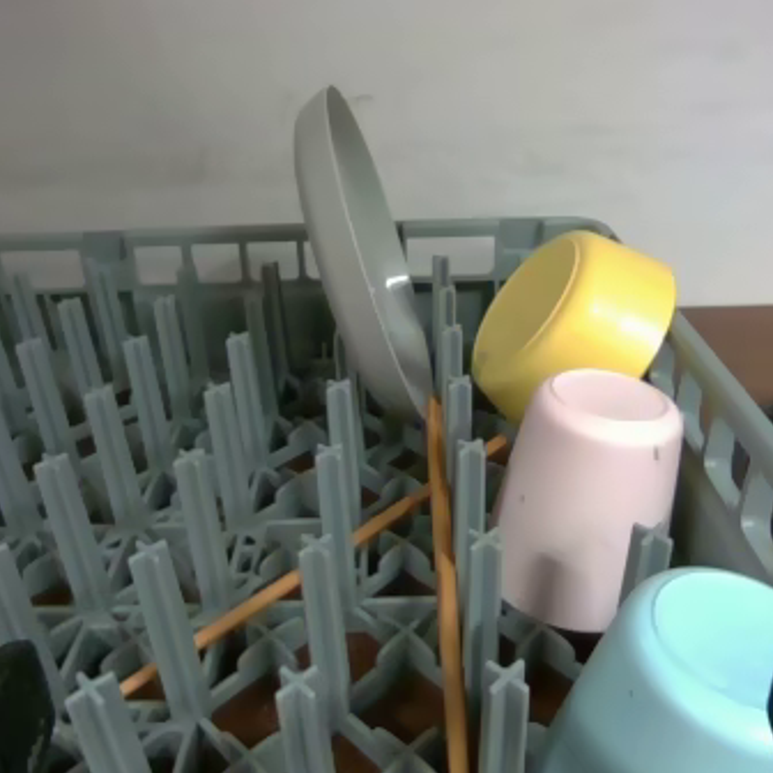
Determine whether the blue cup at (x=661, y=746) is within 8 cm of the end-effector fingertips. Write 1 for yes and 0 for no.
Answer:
0
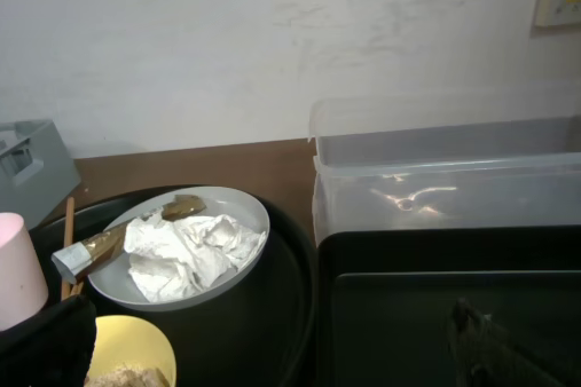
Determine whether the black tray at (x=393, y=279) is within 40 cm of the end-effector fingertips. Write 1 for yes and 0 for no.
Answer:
1
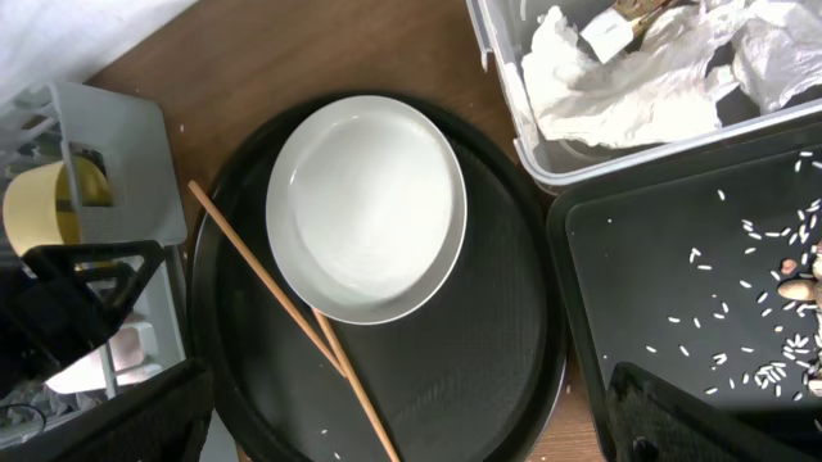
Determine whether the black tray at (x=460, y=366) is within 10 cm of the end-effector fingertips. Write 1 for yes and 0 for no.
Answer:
0
